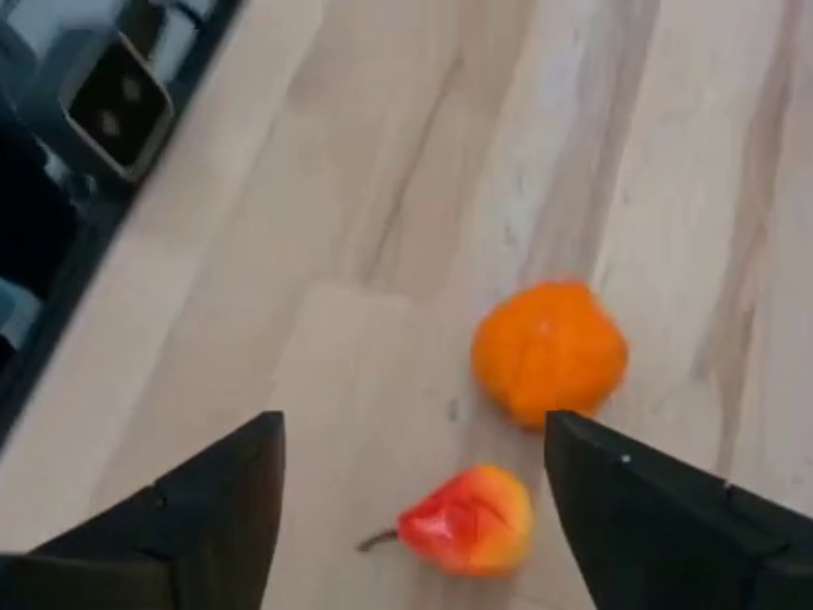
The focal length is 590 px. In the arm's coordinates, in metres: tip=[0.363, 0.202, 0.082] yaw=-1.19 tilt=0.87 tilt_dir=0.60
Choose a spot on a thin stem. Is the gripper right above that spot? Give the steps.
Thin stem: pixel (378, 539)
Going straight down, the gripper lands at: (447, 494)
Offset right in the image: about -0.024 m
Offset up in the image: about -0.008 m
Image right, in the arm's axes = (cos(yaw), sin(yaw)) = (cos(-1.19), sin(-1.19)) = (0.372, -0.928)
Image up, in the arm's axes = (-sin(yaw), cos(yaw)) = (0.928, 0.372)
Move = offset right * image right + offset up * image up = -0.024 * (0.372, -0.928) + (-0.008) * (0.928, 0.372) = (-0.016, 0.019) m
New position = tip + move = (0.363, 0.202) + (-0.016, 0.019) = (0.347, 0.221) m
Length of the move = sqrt((-0.016)^2 + 0.019^2) = 0.025 m
Lined up (within 0.02 m)? 0.025 >= 0.02, so no
